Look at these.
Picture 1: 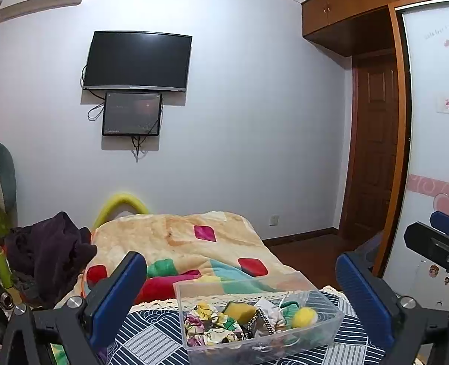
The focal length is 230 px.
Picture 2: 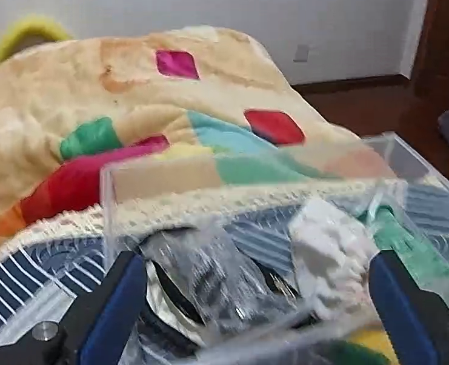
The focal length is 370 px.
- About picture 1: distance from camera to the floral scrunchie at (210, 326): 0.29 m
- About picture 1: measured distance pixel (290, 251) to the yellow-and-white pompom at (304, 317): 1.79 m
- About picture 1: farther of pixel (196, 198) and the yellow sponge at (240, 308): pixel (196, 198)
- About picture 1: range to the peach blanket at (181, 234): 0.87 m
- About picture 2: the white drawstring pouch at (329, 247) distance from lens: 0.23 m
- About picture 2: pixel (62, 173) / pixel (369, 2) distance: 1.95 m
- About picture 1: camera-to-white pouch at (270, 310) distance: 0.33 m
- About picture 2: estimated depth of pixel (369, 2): 1.79 m
